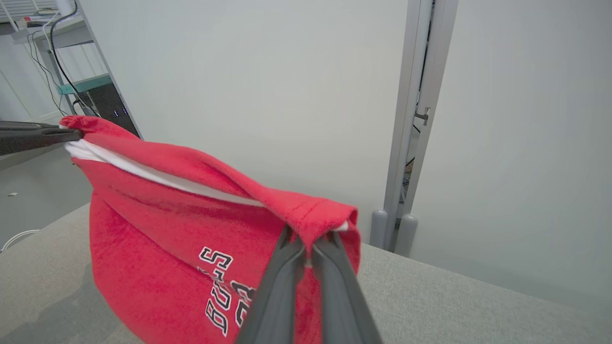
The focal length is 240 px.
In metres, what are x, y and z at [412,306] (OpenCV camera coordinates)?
(0.141, 0.174, 0.301)

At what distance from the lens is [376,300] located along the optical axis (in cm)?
30.9

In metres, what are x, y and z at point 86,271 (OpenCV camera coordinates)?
(-0.340, 0.156, 0.355)

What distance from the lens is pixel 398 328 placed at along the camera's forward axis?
0.904 feet

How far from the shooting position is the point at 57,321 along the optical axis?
0.940ft

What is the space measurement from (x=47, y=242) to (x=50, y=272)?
0.110 metres

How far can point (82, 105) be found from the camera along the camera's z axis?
127.0 cm

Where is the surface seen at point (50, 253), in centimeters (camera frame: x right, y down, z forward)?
(-45.1, 14.6, 39.8)

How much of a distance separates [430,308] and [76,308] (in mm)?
468

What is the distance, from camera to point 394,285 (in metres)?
0.327

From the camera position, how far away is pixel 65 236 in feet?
1.434

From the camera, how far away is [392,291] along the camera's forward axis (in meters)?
0.320

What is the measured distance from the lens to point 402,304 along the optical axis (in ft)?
0.992

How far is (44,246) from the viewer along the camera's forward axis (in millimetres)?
417
